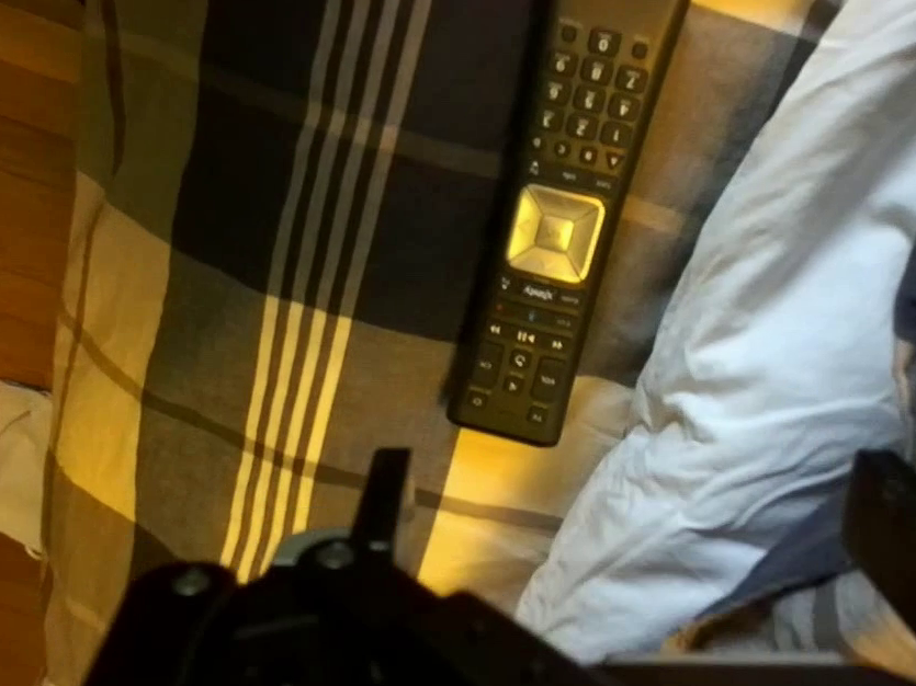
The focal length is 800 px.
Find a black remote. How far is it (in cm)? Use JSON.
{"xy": [611, 36], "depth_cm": 28.8}
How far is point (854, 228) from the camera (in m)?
0.28
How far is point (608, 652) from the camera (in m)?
0.33
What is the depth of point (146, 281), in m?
0.38
